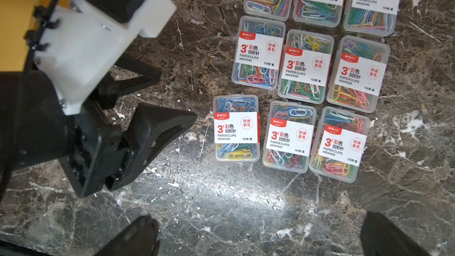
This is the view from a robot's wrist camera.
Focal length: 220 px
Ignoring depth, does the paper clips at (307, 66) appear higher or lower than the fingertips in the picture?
higher
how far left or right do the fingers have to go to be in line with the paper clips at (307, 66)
right by 5cm
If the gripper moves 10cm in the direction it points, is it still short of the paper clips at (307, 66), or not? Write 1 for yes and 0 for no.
1
